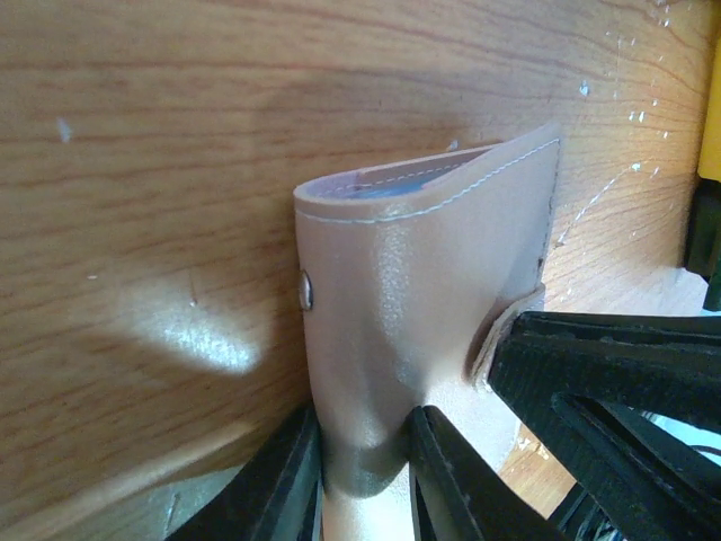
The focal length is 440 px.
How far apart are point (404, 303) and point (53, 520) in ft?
0.20

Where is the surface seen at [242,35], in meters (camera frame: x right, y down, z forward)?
(-0.016, -0.033, 0.060)

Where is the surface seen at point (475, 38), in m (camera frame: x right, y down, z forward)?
(0.026, -0.050, 0.094)

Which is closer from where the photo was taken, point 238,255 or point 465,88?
point 238,255

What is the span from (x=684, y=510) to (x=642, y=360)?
0.116ft

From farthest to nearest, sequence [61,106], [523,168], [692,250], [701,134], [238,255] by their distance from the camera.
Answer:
[692,250], [701,134], [523,168], [238,255], [61,106]

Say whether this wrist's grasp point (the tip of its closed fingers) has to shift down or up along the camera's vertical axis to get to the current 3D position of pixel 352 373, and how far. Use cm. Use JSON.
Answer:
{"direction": "up", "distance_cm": 1.7}

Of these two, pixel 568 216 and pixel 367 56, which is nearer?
pixel 367 56

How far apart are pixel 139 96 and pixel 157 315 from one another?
0.03 meters

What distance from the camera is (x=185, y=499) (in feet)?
0.26

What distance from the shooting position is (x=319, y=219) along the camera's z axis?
0.218 feet

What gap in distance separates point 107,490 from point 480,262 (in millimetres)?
77

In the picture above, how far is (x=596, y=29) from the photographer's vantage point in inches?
5.10

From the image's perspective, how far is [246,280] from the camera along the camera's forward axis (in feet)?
0.24

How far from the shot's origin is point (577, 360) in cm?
8.9

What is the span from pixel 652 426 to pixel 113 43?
5.07 inches

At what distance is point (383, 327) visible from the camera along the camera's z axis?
0.07 metres

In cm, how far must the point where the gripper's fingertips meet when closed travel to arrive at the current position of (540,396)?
4.0

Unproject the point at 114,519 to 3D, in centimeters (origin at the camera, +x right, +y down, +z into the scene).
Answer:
(-4.0, 4.0, 7.1)

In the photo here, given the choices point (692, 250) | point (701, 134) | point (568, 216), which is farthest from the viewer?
point (692, 250)

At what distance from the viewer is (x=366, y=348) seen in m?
0.07

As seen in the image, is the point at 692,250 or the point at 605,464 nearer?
the point at 605,464

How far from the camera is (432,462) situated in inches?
2.76

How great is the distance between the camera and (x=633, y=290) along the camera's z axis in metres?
0.27

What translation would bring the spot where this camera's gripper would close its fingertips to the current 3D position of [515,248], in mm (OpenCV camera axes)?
(35, -40, 6)

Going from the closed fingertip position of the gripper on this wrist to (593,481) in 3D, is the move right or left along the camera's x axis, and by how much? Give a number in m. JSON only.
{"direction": "right", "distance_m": 0.049}

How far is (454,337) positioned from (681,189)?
263 millimetres
